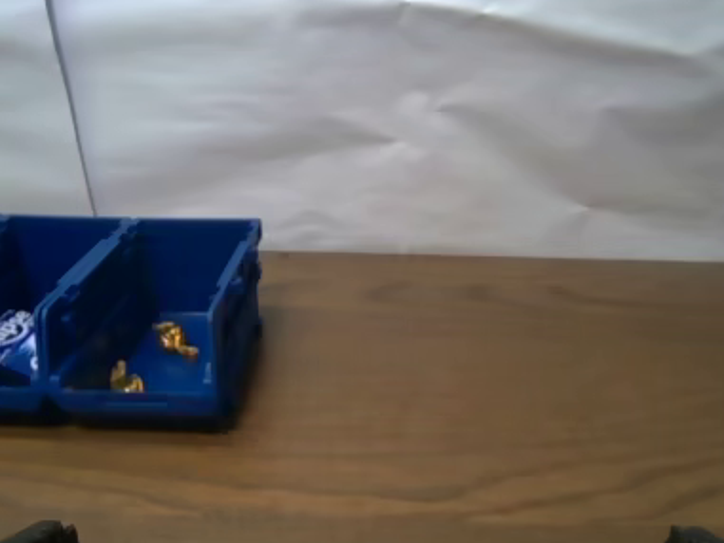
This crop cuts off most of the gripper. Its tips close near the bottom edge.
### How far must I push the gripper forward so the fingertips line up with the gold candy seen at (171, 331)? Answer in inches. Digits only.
13.2

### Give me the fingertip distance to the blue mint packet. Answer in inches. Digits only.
15.3

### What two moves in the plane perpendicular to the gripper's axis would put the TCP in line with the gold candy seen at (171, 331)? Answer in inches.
left: 6.3, then down: 5.6

